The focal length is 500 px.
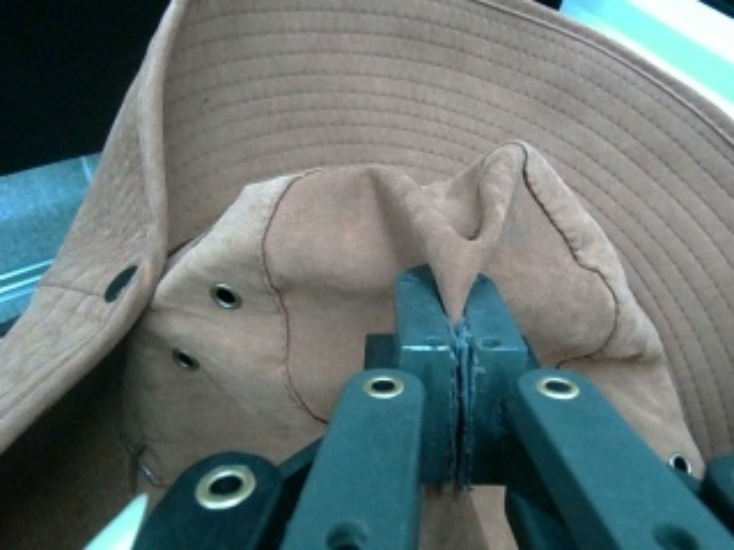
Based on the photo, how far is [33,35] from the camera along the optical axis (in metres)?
1.089

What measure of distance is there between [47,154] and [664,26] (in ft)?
5.396

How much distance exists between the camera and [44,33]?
1.096 m

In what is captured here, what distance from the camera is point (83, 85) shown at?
1.227 m

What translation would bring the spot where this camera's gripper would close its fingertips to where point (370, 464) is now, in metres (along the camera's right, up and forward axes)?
(-0.015, -0.015, -0.055)

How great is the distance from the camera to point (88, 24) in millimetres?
1118

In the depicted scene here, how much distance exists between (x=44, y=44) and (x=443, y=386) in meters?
1.359

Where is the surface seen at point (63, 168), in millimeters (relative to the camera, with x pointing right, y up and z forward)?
(-883, 311, 1500)

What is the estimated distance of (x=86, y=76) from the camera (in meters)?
1.212

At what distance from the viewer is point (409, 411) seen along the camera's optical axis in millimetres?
66

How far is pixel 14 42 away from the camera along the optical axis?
3.561ft

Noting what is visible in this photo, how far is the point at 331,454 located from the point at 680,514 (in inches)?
1.45

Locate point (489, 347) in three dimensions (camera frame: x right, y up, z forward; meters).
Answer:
(0.020, -0.012, 0.081)

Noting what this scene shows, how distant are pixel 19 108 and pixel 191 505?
1462 millimetres

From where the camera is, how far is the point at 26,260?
4.249 ft

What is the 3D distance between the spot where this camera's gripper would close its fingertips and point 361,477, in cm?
6.1

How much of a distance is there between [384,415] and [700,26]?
153.3 centimetres

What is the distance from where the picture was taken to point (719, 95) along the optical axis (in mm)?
1221

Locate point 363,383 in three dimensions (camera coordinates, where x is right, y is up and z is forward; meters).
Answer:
(0.000, -0.016, 0.072)
